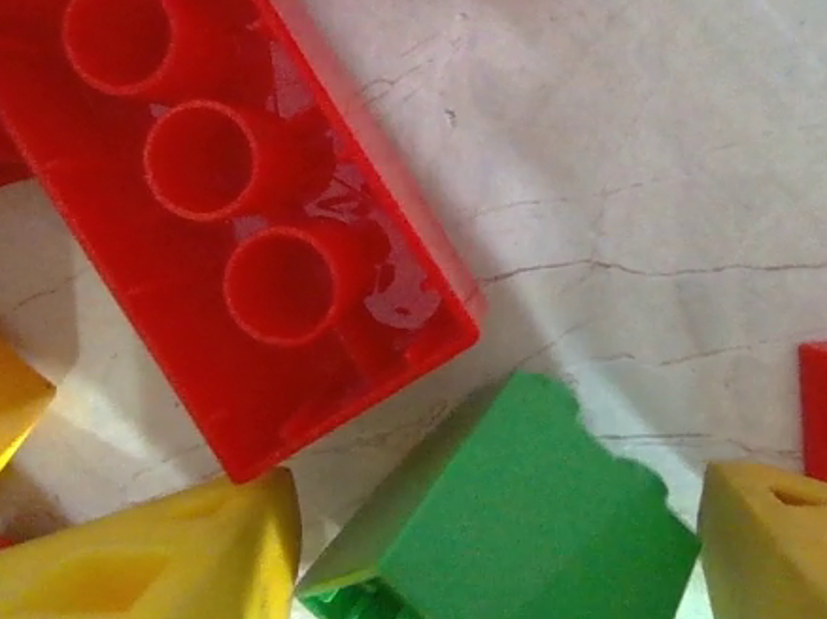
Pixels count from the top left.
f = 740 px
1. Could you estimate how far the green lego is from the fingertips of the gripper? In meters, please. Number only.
0.012
